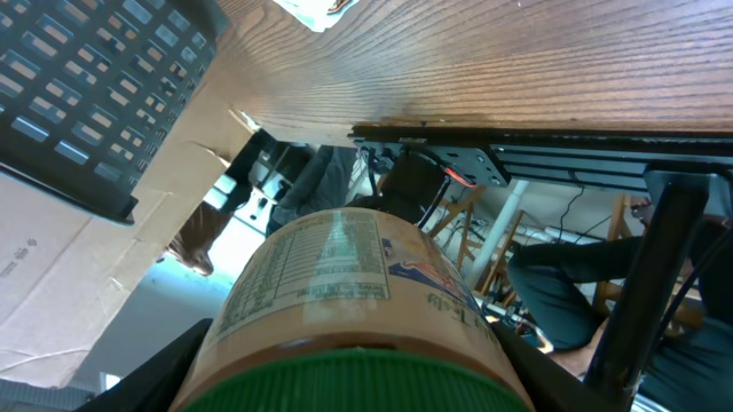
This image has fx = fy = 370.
Query: Which one's nearer, point [425, 262] or point [466, 74]?
1. point [466, 74] 2. point [425, 262]
Result: 2. point [425, 262]
Query: Which one's nearer, point [100, 366] or point [150, 68]?
1. point [100, 366] 2. point [150, 68]
Result: 2. point [150, 68]
Query: Which one's nearer, point [17, 176] or point [101, 198]?
1. point [101, 198] 2. point [17, 176]
Result: 2. point [17, 176]
Query: How far is point [728, 179] from where the picture was taken?
1. 130.3cm 2. 23.1cm 3. 73.2cm 4. 41.2cm
Result: 2. 23.1cm
